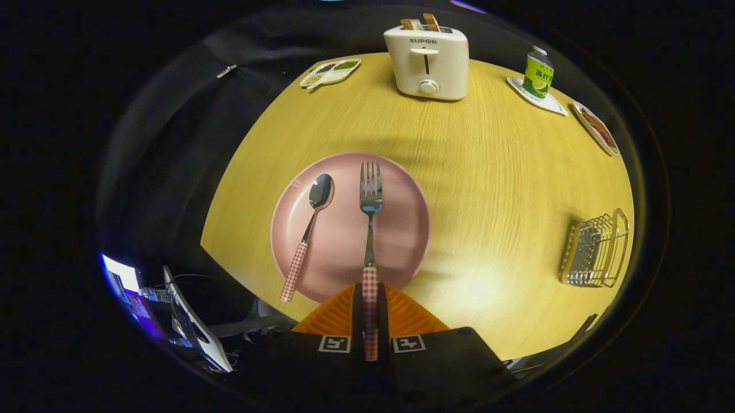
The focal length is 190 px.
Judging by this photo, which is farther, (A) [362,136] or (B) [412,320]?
(A) [362,136]

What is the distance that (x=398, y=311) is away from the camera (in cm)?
10.0

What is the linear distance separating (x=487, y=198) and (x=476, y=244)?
0.07 m

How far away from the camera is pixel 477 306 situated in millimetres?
175

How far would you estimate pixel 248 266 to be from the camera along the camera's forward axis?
0.885 feet

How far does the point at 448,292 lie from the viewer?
0.19 meters

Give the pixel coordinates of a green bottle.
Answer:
(538, 72)

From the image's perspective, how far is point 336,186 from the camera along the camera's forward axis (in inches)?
10.15

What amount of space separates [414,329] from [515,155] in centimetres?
28.9

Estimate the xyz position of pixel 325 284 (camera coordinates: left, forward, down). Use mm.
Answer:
(59, 217, 101)

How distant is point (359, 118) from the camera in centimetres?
29.8

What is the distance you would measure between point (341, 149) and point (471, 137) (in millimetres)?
206

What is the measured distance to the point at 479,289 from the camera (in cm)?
18.1

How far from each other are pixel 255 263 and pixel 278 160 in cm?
22.0

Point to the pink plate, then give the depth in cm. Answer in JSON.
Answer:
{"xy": [402, 229], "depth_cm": 21.7}

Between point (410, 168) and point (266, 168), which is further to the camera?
point (266, 168)

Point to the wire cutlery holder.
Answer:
(598,250)

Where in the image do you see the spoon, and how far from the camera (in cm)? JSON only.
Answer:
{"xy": [309, 226], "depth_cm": 24.2}

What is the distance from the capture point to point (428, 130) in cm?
25.6

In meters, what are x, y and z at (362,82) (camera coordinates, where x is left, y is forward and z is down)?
(0.024, 0.339, -0.355)

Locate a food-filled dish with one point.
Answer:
(598, 127)

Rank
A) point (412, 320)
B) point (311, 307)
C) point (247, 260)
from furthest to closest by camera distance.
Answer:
point (247, 260), point (311, 307), point (412, 320)

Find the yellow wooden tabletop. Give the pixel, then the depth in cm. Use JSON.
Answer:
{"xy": [487, 171], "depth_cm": 21.6}
